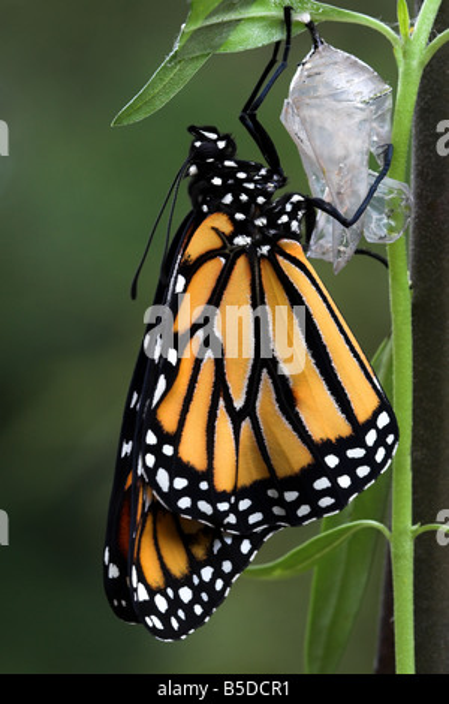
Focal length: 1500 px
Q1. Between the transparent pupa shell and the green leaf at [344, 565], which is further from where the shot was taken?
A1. green leaf

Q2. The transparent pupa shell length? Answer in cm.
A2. 2.4

